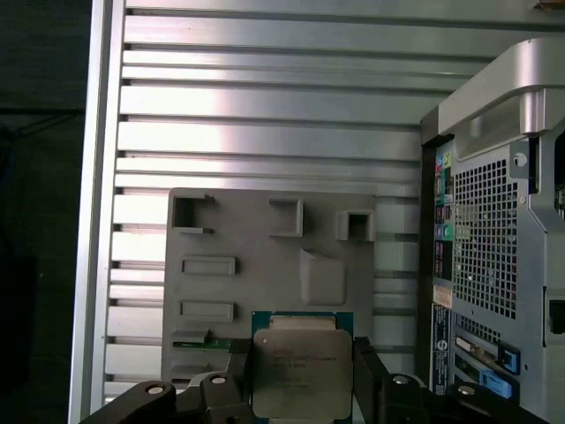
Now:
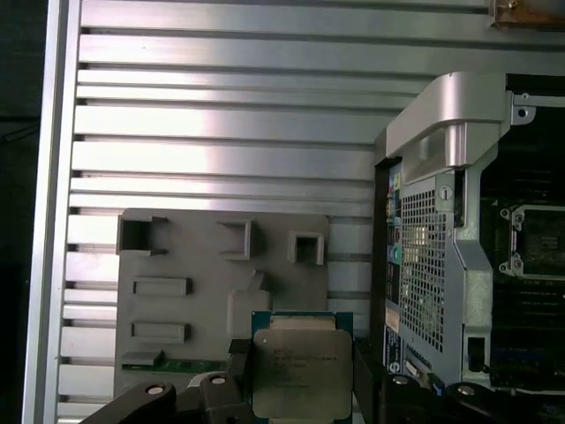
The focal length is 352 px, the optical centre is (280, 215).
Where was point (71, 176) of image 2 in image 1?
[117, 156]
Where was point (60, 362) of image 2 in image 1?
[107, 342]
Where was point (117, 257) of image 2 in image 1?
[164, 237]
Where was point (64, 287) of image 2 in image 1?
[111, 267]
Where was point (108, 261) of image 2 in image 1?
[153, 240]
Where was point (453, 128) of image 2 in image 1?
[529, 95]
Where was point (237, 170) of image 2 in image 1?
[283, 150]
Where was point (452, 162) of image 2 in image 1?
[528, 129]
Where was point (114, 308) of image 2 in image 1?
[161, 288]
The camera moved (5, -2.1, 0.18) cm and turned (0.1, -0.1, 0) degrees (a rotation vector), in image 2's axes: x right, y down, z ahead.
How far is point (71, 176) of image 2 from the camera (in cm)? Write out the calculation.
In image 1: (117, 156)
Lens distortion: small
With the camera's turn undone = (117, 156) rotated by (-0.1, 0.1, 0) degrees = (118, 157)
Disparity in x = 118 - 71 = 47 px
Pixels from centre = 118 - 280 = -162 px
Depth = (focal length · move right - pixels from centre · move ahead) / disparity = (352 · 5 - (-162) · 0.18) / 47 = (1760 - (-29.16)) / 47 = 1789.16 / 47 = 38.1 cm
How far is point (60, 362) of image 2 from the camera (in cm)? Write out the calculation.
In image 1: (107, 342)
Lens distortion: small
With the camera's turn undone = (107, 342) rotated by (-0.1, 0.1, 0) degrees = (108, 343)
Disparity in x = 108 - 60 = 48 px
Pixels from centre = 108 - 280 = -172 px
Depth = (focal length · move right - pixels from centre · move ahead) / disparity = (352 · 5 - (-172) · 0.18) / 48 = (1760 - (-30.96)) / 48 = 1790.96 / 48 = 37.3 cm
